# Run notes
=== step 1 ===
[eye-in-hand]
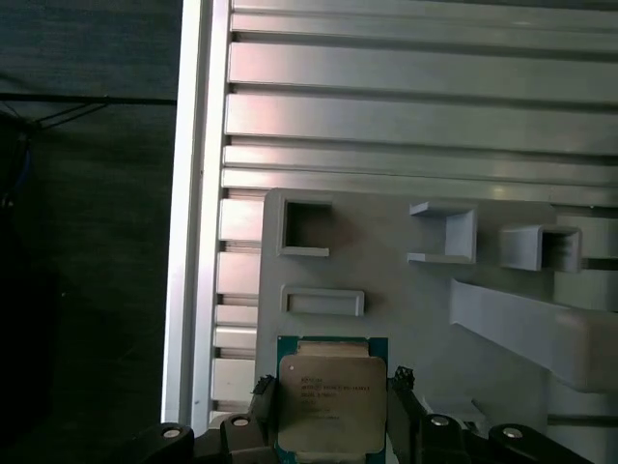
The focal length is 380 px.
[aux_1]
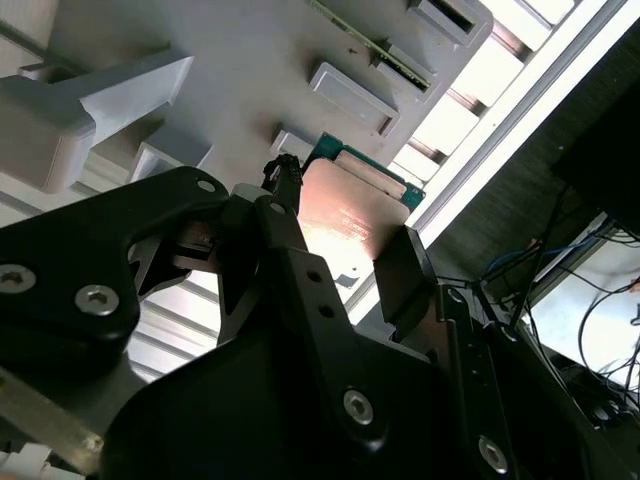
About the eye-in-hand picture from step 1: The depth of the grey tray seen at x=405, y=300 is 280 millimetres.
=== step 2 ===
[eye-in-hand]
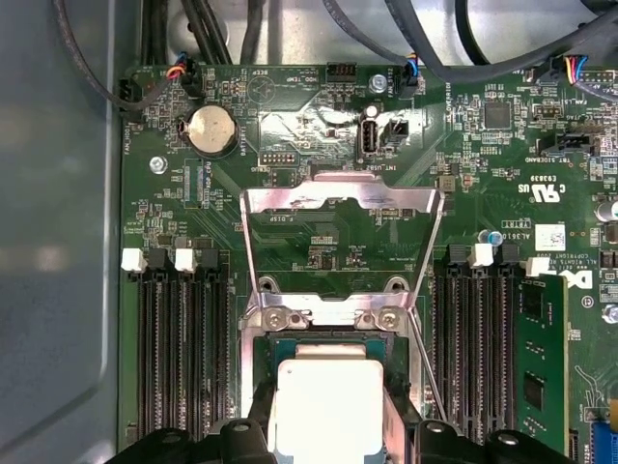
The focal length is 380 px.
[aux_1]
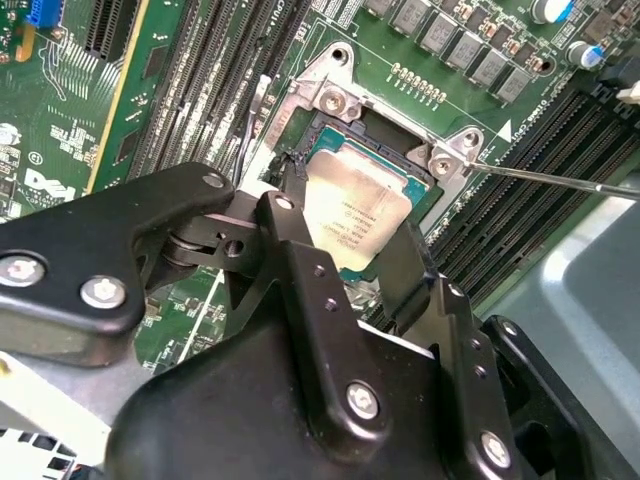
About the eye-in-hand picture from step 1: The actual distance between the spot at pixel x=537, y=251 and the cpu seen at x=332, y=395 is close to 172 millimetres.
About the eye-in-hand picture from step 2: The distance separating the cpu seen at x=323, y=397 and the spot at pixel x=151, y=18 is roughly 189 millimetres.
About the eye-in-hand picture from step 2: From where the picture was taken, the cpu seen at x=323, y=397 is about 148 millimetres away.
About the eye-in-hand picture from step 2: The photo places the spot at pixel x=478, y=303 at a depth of 160 millimetres.
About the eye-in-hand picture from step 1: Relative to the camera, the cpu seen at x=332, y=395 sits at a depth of 152 millimetres.
